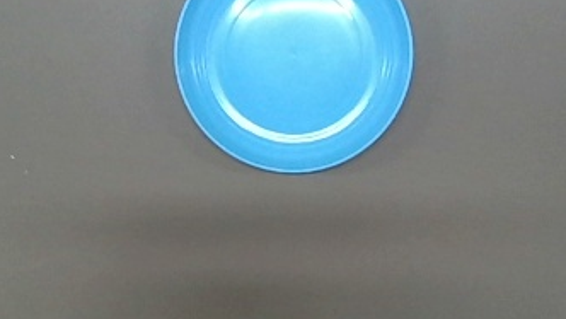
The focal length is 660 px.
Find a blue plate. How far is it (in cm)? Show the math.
Position in the image: (294, 40)
Edges: (174, 52), (411, 52)
Size in the image = 411 − 174 = 237 px
Physical size ≈ 19.6 cm
Distance from the camera = focal length × physical size / size in the image = 660 × 19.6 / 237 = 54.6 cm
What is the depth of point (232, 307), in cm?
59.1
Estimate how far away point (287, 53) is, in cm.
56.2
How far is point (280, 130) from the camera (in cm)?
56.7
